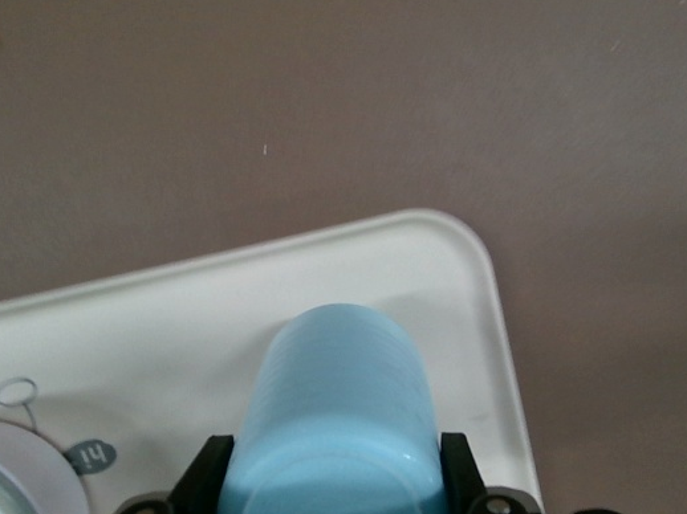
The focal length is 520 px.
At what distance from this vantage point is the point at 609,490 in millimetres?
238

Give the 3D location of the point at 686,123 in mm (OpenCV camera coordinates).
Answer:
(161, -63, 233)

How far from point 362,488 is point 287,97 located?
174 mm

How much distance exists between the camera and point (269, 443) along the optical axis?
0.122 metres

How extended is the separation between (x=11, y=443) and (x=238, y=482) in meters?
0.149

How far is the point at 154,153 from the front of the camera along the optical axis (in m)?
0.236

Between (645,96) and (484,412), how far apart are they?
16.6 cm

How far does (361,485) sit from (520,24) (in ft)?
0.694

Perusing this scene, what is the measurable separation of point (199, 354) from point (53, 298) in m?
0.070

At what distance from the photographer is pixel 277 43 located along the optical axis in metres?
0.234

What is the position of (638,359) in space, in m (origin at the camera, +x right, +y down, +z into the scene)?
(0.141, 0.049, 0.236)

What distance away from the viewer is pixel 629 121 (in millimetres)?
233

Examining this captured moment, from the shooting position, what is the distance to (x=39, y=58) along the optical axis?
236 millimetres

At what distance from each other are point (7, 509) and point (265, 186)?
0.157 meters

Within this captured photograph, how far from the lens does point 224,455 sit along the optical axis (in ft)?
0.497

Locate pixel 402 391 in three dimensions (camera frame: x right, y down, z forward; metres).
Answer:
(0.018, 0.040, 0.151)

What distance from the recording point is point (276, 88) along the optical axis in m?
0.235

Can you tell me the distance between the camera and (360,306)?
233 millimetres
